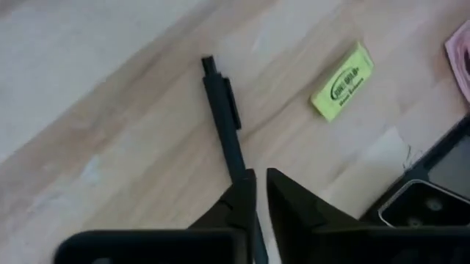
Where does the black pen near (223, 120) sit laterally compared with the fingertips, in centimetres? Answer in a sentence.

The left/right gap between the gripper fingers and the black pen near (223, 120) measures 1.7cm to the left.

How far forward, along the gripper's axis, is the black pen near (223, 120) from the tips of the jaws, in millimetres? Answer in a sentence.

Along where the gripper points, the separation between its tips and the black pen near (223, 120) is 27mm.

